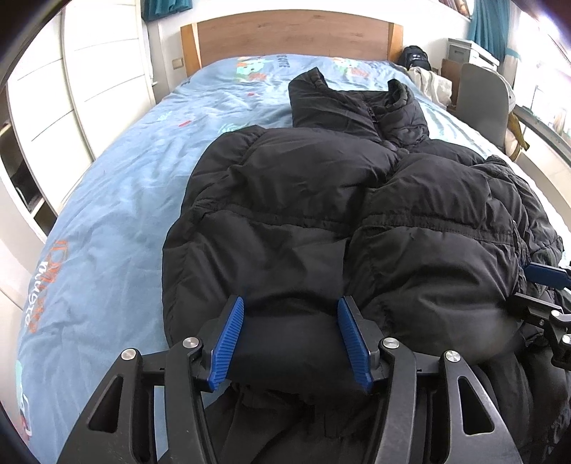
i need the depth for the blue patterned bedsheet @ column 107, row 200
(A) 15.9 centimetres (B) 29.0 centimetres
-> (B)
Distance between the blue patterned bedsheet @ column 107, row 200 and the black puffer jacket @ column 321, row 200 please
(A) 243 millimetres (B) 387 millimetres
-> (B)
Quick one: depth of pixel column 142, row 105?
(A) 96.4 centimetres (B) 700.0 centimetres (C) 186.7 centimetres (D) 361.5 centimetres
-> (A)
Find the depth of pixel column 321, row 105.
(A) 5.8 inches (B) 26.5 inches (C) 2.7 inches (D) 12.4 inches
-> (D)
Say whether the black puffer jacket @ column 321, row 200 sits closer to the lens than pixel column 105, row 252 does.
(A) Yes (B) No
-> (A)
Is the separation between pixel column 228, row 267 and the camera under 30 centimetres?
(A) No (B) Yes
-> (B)
